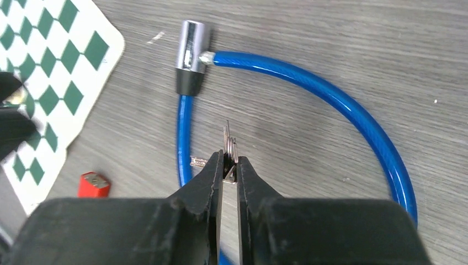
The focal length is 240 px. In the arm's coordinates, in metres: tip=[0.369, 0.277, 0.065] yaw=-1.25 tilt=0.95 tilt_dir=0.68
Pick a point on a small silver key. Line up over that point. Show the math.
Small silver key: at (229, 144)
Spot straight below the gripper: (260, 152)
Offset right in the picture ≈ 0.001 m
Offset up in the picture ≈ 0.010 m
Picture right, in the arm's axes = (cos(yaw), sin(yaw)) = (cos(-1.25), sin(-1.25)) = (0.315, -0.949)
Picture up, in the arm's axes = (-sin(yaw), cos(yaw)) = (0.949, 0.315)
Move = offset right × picture right + offset up × picture up = 0.001 × (0.315, -0.949) + 0.010 × (0.949, 0.315) = (0.010, 0.002) m
New position = tip + move = (0.369, 0.277) + (0.010, 0.002) = (0.379, 0.279) m
Length of the move = √(0.010² + 0.002²) = 0.010 m
Lined up before moving (within 0.02 m)? 0.010 < 0.02, so yes
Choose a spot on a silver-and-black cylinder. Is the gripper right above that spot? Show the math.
Silver-and-black cylinder: at (192, 55)
Spot straight below the gripper: (260, 152)
Offset right in the picture ≈ -0.051 m
Offset up in the picture ≈ 0.080 m
Picture right, in the arm's axes = (cos(yaw), sin(yaw)) = (cos(-1.25), sin(-1.25)) = (0.315, -0.949)
Picture up, in the arm's axes = (-sin(yaw), cos(yaw)) = (0.949, 0.315)
Move = offset right × picture right + offset up × picture up = -0.051 × (0.315, -0.949) + 0.080 × (0.949, 0.315) = (0.060, 0.074) m
New position = tip + move = (0.369, 0.277) + (0.060, 0.074) = (0.429, 0.351) m
Length of the move = √(0.060² + 0.074²) = 0.095 m
Lined up (within 0.02 m)? 0.095 ≥ 0.02, so no
